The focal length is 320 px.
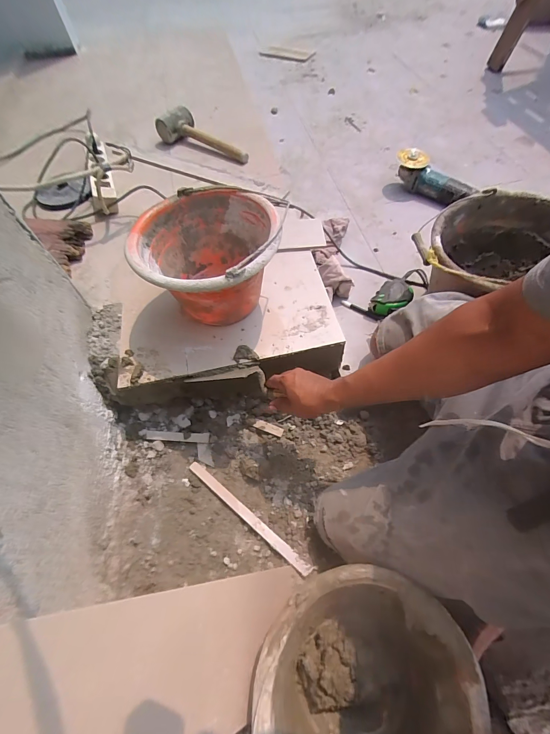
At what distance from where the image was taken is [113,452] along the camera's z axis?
24.20 inches

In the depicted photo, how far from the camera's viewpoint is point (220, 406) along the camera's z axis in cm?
70.3

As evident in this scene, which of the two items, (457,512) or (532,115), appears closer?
(457,512)

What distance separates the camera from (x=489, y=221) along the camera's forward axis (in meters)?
0.665

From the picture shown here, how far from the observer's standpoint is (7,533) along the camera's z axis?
0.357 m

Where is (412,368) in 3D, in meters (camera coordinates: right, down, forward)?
(0.164, 0.002, 0.385)

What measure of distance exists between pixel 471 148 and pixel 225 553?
1.394 metres

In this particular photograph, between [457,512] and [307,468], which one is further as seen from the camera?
[307,468]

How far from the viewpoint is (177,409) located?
68.0cm

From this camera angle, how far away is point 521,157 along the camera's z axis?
1051mm

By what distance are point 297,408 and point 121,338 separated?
1.216ft

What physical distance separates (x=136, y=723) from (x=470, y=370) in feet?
1.498

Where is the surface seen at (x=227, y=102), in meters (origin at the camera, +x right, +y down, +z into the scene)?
(-0.168, -0.932, 1.136)

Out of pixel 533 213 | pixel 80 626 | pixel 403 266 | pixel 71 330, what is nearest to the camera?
pixel 80 626

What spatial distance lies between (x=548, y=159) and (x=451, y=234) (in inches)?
28.19

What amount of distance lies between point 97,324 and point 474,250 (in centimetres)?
81.3

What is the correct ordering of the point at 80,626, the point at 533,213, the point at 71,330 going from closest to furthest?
the point at 80,626
the point at 71,330
the point at 533,213

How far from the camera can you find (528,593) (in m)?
0.346

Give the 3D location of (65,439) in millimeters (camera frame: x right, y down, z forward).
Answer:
(-320, 111, 490)

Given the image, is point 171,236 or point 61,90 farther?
point 61,90

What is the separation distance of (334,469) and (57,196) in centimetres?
95.2

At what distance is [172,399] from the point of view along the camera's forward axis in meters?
0.654

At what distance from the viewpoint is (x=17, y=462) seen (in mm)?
392
